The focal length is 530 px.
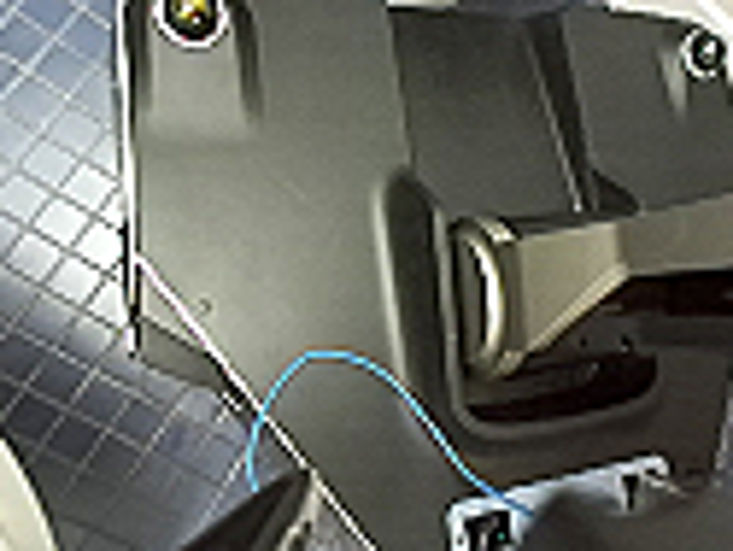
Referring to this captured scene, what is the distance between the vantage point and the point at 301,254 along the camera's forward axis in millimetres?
414

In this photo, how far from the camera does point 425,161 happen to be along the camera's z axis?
0.501m

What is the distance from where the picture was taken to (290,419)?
0.380 metres

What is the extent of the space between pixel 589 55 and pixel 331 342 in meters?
0.411

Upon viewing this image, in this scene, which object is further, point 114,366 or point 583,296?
point 114,366

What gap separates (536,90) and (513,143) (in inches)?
3.07

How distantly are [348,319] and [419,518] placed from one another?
0.161 metres

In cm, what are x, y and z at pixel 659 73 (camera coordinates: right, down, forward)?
(32.3, -22.3, 57.0)

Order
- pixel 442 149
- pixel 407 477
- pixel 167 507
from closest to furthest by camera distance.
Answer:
pixel 407 477 < pixel 442 149 < pixel 167 507

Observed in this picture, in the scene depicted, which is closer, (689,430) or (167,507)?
(689,430)

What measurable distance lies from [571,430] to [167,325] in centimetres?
34.2

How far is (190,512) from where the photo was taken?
25.83 inches

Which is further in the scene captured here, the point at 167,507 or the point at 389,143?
the point at 167,507

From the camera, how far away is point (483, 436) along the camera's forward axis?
1.291ft

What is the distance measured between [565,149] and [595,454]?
306 millimetres

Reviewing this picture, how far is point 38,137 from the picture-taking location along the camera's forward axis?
2.138 feet

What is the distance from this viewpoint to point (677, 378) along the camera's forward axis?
482 mm

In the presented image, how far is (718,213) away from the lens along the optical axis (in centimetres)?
23.6

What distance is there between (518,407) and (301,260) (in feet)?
0.735

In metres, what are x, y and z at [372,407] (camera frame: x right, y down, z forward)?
(0.005, 0.101, 0.399)

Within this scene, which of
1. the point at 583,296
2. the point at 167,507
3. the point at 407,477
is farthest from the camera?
the point at 167,507

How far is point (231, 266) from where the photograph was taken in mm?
399

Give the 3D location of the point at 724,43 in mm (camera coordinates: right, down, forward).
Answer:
(400, -259, 576)
